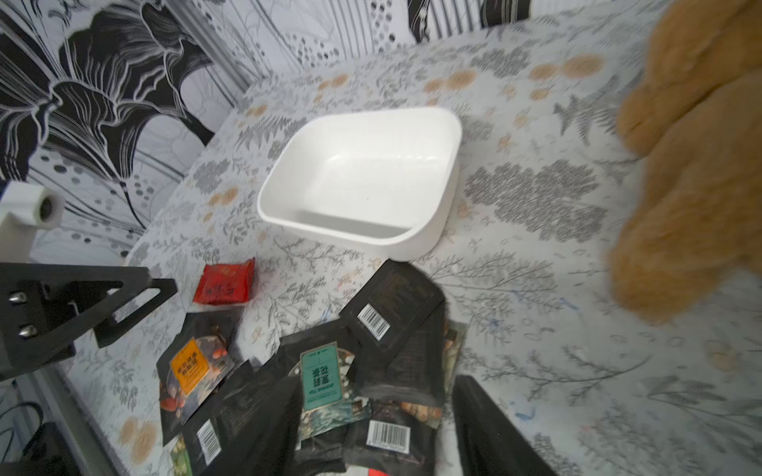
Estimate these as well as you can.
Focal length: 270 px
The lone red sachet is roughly 6 centimeters across.
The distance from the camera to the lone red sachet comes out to 36 centimeters.
